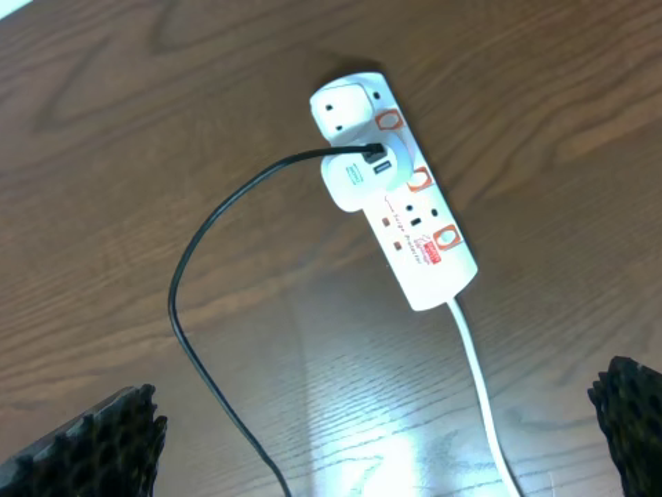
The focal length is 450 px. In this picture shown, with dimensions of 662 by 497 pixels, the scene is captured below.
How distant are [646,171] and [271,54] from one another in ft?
1.120

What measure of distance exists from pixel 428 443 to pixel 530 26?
37.8 centimetres

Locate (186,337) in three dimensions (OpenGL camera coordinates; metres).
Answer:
(-0.136, -0.085, -0.436)

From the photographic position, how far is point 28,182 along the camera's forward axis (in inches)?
17.78

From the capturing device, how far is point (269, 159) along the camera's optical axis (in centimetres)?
41.1

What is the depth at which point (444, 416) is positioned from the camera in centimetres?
40.1

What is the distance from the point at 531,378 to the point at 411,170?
215 mm

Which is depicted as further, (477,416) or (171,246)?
(171,246)

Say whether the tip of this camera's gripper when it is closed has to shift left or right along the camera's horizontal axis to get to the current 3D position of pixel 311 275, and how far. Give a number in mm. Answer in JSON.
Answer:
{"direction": "left", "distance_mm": 23}

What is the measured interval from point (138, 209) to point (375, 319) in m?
0.246

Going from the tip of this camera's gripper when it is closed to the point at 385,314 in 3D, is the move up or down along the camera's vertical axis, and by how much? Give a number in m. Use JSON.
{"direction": "down", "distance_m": 0.025}

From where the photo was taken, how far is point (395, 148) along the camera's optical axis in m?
0.336

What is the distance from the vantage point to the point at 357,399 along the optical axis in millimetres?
413

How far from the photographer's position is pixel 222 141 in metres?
0.417

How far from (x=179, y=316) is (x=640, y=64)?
18.32 inches

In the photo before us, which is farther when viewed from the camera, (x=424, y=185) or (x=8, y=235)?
(x=8, y=235)

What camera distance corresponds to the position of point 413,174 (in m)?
0.367

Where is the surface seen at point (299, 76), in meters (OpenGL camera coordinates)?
(-0.027, 0.154, -0.402)

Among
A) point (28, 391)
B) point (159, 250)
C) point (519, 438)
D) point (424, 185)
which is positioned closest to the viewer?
point (424, 185)

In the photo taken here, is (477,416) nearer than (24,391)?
Yes

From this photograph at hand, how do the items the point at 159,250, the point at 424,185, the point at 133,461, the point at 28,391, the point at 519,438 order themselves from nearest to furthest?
the point at 133,461, the point at 424,185, the point at 519,438, the point at 159,250, the point at 28,391

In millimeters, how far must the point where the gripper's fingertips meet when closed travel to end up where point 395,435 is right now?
348

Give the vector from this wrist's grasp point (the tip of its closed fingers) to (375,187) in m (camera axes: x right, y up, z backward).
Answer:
(0.029, 0.081, -0.246)

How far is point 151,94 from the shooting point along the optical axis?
0.425m

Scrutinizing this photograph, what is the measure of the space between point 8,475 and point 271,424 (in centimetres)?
38.4

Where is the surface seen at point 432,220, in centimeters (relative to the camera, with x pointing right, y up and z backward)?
(8.5, 2.3, -36.7)

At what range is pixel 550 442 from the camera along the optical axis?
0.387 m
